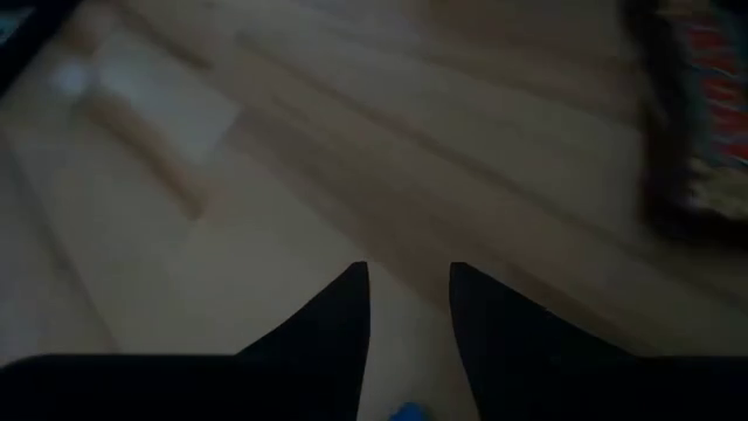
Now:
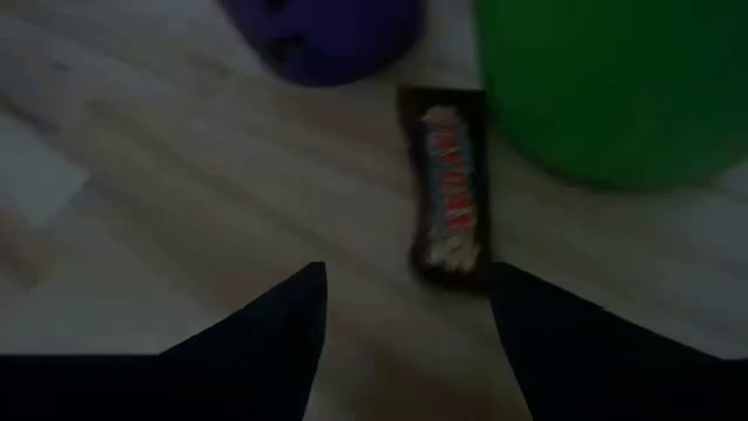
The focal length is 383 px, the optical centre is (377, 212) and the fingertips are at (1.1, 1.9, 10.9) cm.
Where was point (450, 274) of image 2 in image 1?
[732, 223]
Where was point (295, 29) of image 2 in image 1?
out of view
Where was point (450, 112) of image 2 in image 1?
[705, 3]
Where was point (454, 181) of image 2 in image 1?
[725, 93]
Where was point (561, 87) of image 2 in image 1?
out of view
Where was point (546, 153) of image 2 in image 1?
out of view
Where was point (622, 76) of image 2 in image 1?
out of view
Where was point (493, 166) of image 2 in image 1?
out of view
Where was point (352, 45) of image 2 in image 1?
out of view
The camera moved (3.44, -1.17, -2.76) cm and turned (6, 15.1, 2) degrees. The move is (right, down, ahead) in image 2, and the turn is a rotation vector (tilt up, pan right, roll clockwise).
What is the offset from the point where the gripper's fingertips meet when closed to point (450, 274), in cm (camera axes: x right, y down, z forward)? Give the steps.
Same point in image 1: (732, 223)
Lens distortion: small
Corrected for the turn = (732, 223) rotated by (-6, -15.1, -2) degrees = (581, 249)
Disparity in x = 581 - 450 = 131 px
Pixels from centre = 581 - 377 = 204 px
Depth = (focal length * move right - pixels from centre * move ahead) / disparity = (383 * 3.44 - 204 * (-2.76)) / 131 = (1317.52 - (-563.04)) / 131 = 1880.56 / 131 = 14.4 cm
Right of the camera = (x - centre x) * depth / focal length = (450 - 377) * 14.4 / 383 = 2.7 cm
Down from the camera = (y - centre y) * depth / focal length = (274 - 212) * 14.4 / 383 = 2.3 cm
From the fingertips = (right, down, depth) - fingertips = (2.7, 2.3, 14.4) - (1.1, 1.9, 10.9) = (1.6, 0.4, 3.5) cm
Would closing now pinch that exact spot? no
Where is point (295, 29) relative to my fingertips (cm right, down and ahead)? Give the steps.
Same point in image 1: out of view, so can't triangulate
Depth: about 17.2 cm
Right of the camera = (x - centre x) * depth / focal length = (295 - 377) * 17.2 / 383 = -3.7 cm
Down from the camera = (y - centre y) * depth / focal length = (29 - 212) * 17.2 / 383 = -8.2 cm
From the fingertips = (right, down, depth) - fingertips = (-3.7, -8.2, 17.2) - (1.1, 1.9, 10.9) = (-4.8, -10.1, 6.3) cm
Would closing now pinch that exact spot? no
